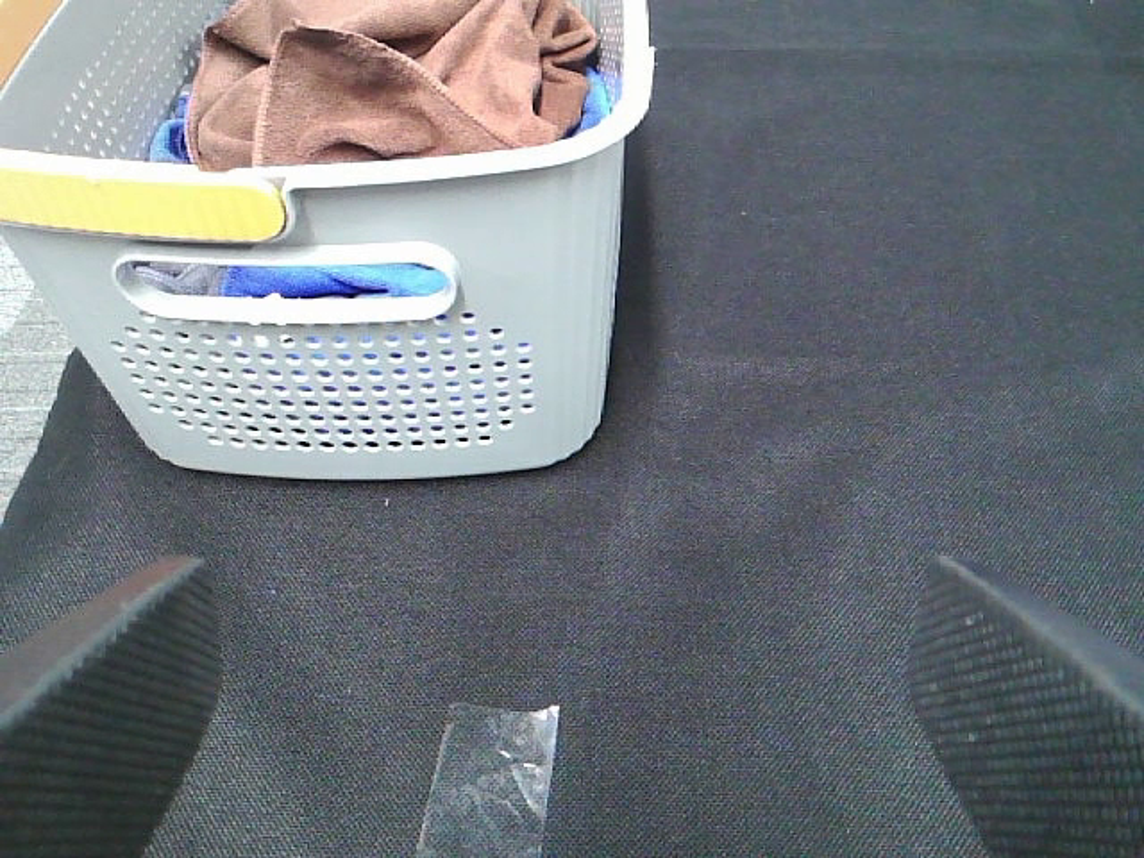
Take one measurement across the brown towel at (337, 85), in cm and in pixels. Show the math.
True size ≈ 22.3 cm
Edges: (193, 85), (587, 85)
Apparent size = 587 − 193 = 394 px
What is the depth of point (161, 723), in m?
0.104
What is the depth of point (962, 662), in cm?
10.9
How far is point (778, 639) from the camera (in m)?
0.373
